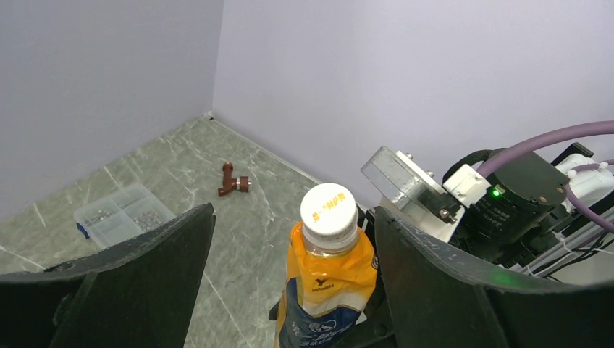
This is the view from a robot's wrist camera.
**Question:** A curtain is lowered over the photo from its top edge. Which of the bottle at [331, 275] or the white cap at [329, 210] gets covered first?
[A] the bottle [B] the white cap
**Answer:** [B] the white cap

**Question:** Using the usual image convention with the origin at the top-left corner, which has a greater row index: the bottle at [331, 275] or the white cap at [329, 210]?
[A] the white cap [B] the bottle
**Answer:** [B] the bottle

